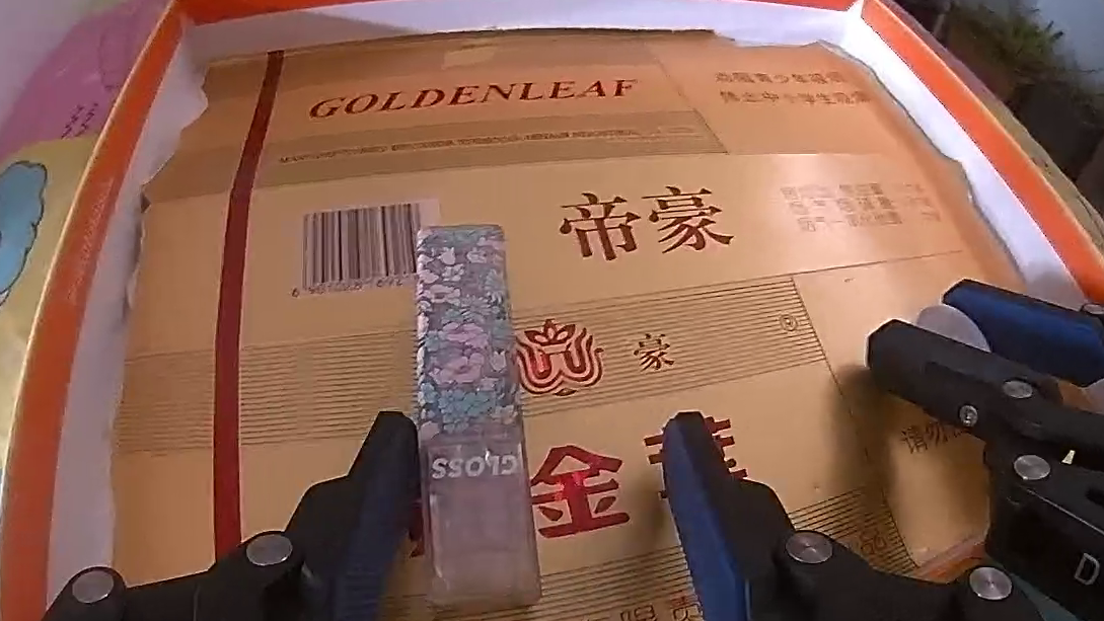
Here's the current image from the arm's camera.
For the long floral lip-gloss box located at (473, 405), the width is 1.9 centimetres.
The range from the camera to the long floral lip-gloss box located at (473, 405) is 11.3 centimetres.
The actual distance between the orange-rimmed tray located at (78, 222) and the long floral lip-gloss box located at (473, 405) is close to 10.6 centimetres.
